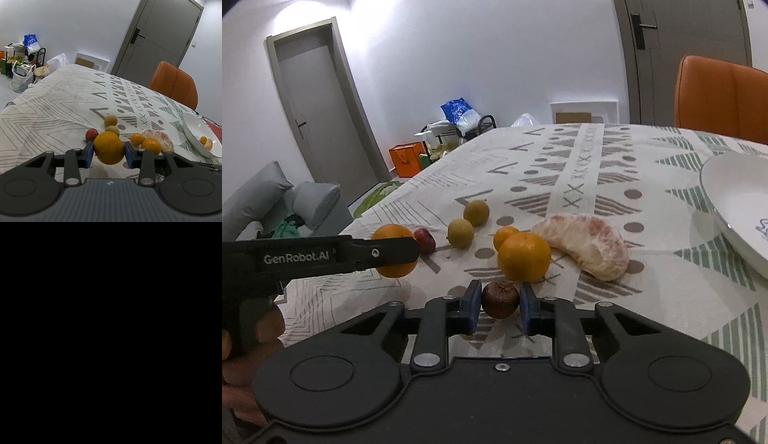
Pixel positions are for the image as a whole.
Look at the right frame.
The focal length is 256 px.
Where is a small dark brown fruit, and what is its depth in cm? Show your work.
Position in the image: (500, 299)
Opposite edges: (500, 280), (500, 319)
Size in pixels = 319 - 280 = 39 px
Real size ≈ 2.0 cm
Depth = focal length * real size / size in pixels = 256 * 2.0 / 39 = 13.1 cm
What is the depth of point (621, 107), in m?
1.37
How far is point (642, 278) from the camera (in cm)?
16.2
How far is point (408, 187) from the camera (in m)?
0.38
